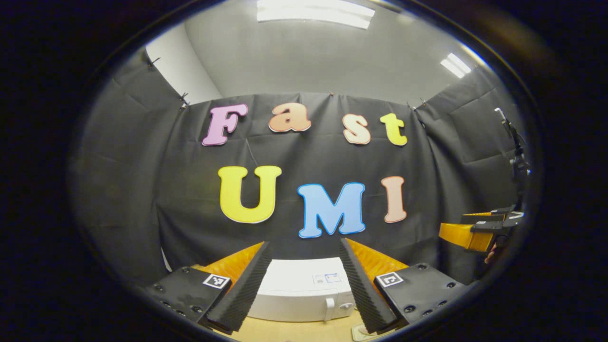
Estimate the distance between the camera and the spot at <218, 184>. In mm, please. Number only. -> 727
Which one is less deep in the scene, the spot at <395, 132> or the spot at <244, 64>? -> spot at <395, 132>
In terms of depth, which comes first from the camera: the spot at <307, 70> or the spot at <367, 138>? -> spot at <367, 138>
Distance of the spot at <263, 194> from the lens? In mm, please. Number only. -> 733
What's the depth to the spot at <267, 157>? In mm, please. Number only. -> 819
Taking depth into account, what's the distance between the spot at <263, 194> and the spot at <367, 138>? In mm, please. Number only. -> 746
